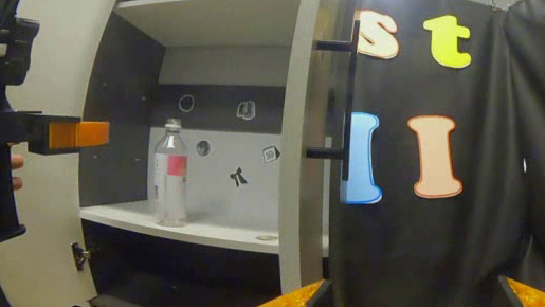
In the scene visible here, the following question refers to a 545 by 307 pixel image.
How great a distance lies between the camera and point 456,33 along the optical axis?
40.70 inches

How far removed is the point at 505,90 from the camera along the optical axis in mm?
945

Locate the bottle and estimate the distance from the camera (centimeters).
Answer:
[168, 173], 61.9 centimeters

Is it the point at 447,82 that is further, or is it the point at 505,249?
the point at 447,82

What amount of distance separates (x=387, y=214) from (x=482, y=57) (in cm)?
73.7

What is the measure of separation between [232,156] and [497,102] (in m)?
0.885

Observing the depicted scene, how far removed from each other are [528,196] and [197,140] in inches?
40.18

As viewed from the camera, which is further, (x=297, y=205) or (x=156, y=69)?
(x=156, y=69)

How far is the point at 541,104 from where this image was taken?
0.808 meters

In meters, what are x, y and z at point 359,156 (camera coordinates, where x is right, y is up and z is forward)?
(0.226, -0.008, 0.864)

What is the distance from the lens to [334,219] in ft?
1.540

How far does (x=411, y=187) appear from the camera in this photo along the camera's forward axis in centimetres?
95.2

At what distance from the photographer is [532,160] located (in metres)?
0.823

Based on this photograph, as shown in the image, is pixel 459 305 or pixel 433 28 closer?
pixel 459 305

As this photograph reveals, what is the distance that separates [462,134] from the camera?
0.961 m

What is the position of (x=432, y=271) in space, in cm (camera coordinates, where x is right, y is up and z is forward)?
(46.3, -42.8, 90.9)

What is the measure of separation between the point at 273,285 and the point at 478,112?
0.899 metres

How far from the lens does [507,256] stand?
2.773 ft
